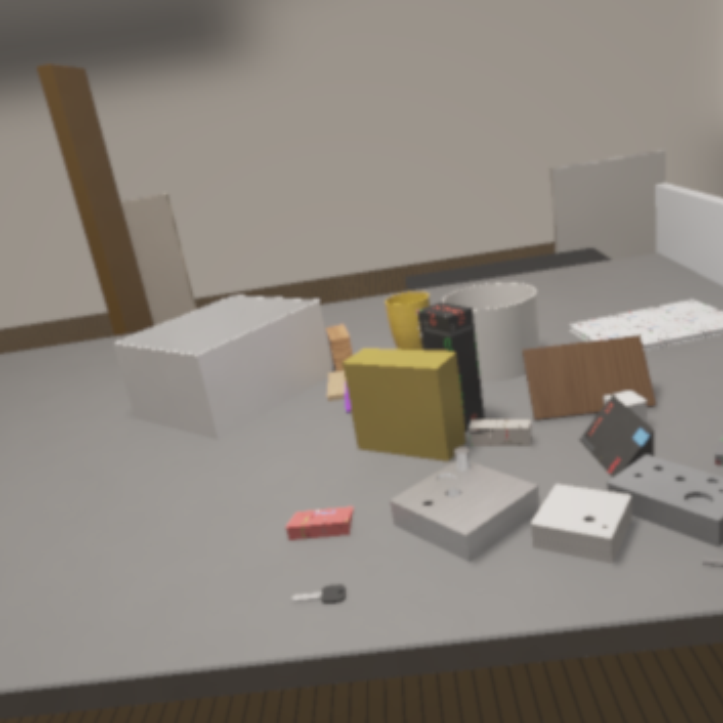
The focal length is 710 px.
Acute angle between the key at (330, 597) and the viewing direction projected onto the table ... 85 degrees
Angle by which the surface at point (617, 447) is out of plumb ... 40 degrees
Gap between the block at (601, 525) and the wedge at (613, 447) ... 6.2cm
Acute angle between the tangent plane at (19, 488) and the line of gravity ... 90 degrees
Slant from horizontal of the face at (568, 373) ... 53 degrees
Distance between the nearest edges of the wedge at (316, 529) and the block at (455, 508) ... 4.3cm
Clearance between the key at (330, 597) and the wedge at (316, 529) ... 7.9cm
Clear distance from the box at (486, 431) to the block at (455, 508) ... 7.7cm
